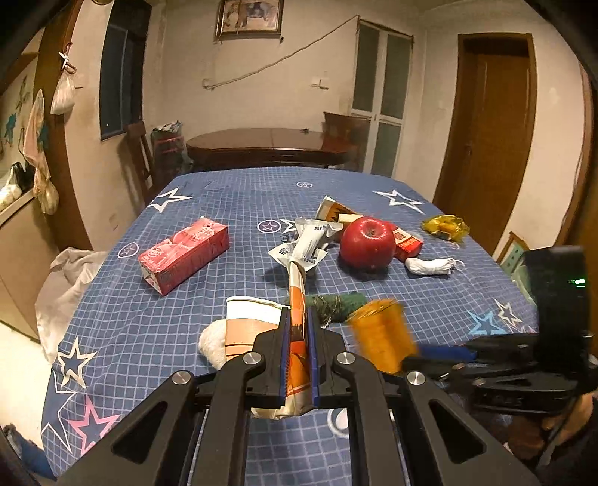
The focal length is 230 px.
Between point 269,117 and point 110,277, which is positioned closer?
point 110,277

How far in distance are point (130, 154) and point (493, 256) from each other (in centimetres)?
272.0

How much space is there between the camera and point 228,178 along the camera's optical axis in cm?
60.1

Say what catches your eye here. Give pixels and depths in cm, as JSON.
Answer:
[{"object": "flattened orange paper cup", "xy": [298, 299], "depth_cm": 11.9}]

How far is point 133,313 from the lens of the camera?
0.219 metres

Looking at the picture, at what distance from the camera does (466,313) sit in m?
0.264

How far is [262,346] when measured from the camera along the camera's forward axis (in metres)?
0.090

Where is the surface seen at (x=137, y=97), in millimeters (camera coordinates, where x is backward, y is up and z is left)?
(-1326, 1441, 1485)

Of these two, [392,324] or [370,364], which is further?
[392,324]

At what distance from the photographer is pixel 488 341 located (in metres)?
0.145

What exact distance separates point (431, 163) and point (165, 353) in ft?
8.009

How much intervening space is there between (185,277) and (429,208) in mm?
622

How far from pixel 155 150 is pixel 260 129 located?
0.976 m

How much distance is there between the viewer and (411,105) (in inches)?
73.19

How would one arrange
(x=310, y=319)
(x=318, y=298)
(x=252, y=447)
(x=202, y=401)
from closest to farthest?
(x=202, y=401) → (x=310, y=319) → (x=252, y=447) → (x=318, y=298)

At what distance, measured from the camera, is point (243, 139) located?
1.217m

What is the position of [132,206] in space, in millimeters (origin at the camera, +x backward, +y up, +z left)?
(-1443, 382, 1324)

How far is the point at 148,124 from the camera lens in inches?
62.27
